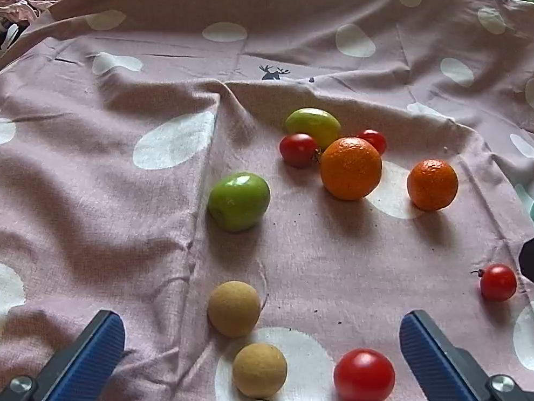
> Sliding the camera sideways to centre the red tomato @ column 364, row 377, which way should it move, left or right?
right
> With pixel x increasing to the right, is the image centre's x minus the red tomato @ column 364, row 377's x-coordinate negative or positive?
negative
